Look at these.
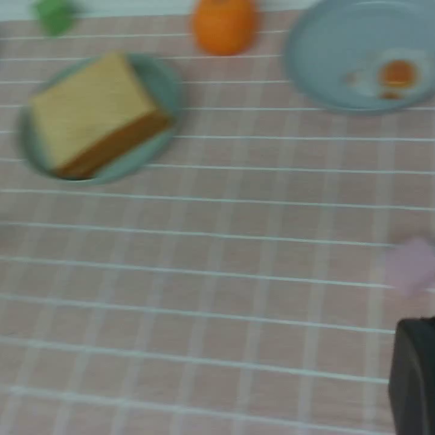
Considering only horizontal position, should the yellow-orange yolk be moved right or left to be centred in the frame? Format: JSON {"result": "left"}
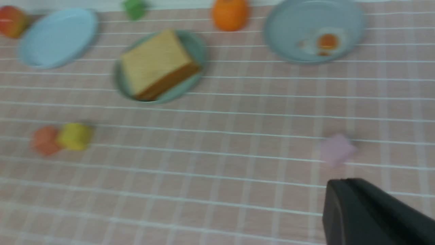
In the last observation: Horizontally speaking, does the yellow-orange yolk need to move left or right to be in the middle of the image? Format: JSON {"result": "left"}
